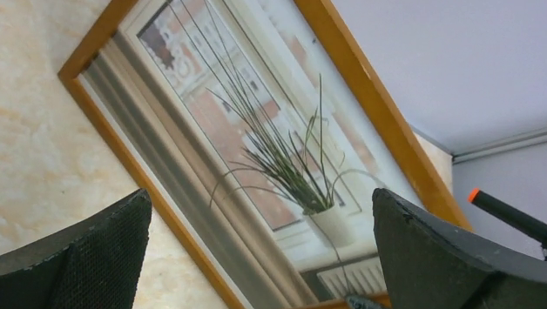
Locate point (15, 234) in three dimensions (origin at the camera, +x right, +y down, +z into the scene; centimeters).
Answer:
(-28.6, 8.9, 40.6)

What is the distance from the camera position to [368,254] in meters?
0.39

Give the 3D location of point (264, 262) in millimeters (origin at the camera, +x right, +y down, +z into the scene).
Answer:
(-12, 132, 461)

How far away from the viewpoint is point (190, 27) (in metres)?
0.36

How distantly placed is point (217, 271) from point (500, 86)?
27.26 inches

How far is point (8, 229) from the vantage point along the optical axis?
0.40m

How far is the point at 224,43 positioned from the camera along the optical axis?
0.35m

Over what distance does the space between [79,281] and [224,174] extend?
13.42 inches

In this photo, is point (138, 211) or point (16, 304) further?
point (138, 211)

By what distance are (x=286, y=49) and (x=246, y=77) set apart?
51mm

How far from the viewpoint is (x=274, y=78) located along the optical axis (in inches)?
13.56

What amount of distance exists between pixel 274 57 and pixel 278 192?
0.476 feet

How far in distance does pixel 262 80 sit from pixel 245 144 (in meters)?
0.08

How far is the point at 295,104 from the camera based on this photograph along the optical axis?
348 millimetres

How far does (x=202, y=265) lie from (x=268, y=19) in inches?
13.66

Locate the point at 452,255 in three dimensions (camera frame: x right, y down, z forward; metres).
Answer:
(0.042, 0.024, 0.089)

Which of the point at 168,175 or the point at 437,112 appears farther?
the point at 437,112

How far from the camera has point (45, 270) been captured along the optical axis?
0.07 metres

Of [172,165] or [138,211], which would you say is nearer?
[138,211]

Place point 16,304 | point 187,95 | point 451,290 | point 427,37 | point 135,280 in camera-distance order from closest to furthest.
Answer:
point 16,304 < point 451,290 < point 135,280 < point 187,95 < point 427,37

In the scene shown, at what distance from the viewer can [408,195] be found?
334 mm

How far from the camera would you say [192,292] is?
0.51 m

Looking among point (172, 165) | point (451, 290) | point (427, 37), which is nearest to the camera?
point (451, 290)
